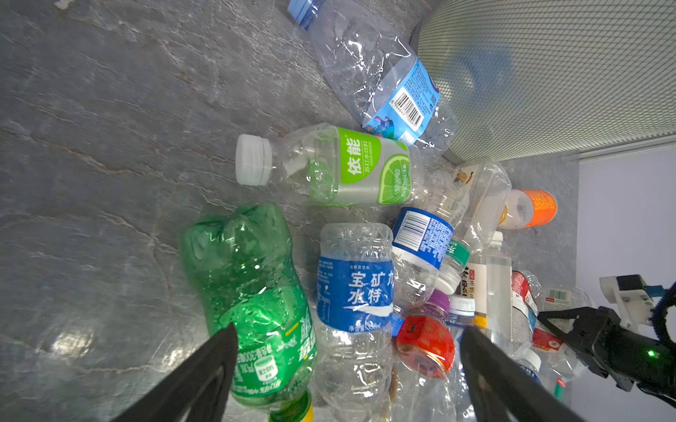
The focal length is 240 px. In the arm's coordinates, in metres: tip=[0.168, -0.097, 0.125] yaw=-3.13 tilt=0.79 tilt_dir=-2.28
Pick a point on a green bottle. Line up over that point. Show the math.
Green bottle: pixel (252, 285)
Going straight down, the gripper lands at: (284, 306)
Offset right in the picture ≈ -0.019 m
Offset up in the picture ≈ 0.013 m
Picture right, in the arm's axes = (cos(yaw), sin(yaw)) = (cos(-3.13), sin(-3.13)) = (-1.000, -0.012)
Picture up, in the arm's axes = (-sin(yaw), cos(yaw)) = (0.012, -1.000)
Move = offset right · picture right + offset up · picture up = -0.019 · (-1.000, -0.012) + 0.013 · (0.012, -1.000) = (0.019, -0.013) m
Target = tip + move = (0.168, -0.097) + (0.019, -0.013) = (0.187, -0.110) m
Distance to move = √(0.019² + (-0.013)²) = 0.023 m
Lined up already (within 0.02 m)? 0.023 ≥ 0.02, so no
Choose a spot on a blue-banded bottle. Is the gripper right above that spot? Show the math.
Blue-banded bottle: pixel (356, 292)
Going straight down, the gripper lands at: (284, 306)
Offset right in the picture ≈ 0.052 m
Offset up in the picture ≈ 0.001 m
Picture right, in the arm's axes = (cos(yaw), sin(yaw)) = (cos(-3.13), sin(-3.13)) = (-1.000, -0.012)
Picture up, in the arm's axes = (-sin(yaw), cos(yaw)) = (0.012, -1.000)
Move = offset right · picture right + offset up · picture up = 0.052 · (-1.000, -0.012) + 0.001 · (0.012, -1.000) = (-0.052, -0.002) m
Target = tip + move = (0.168, -0.097) + (-0.052, -0.002) = (0.116, -0.099) m
Distance to move = √((-0.052)² + (-0.002)²) = 0.052 m
Lined up (within 0.02 m)? 0.052 ≥ 0.02, so no
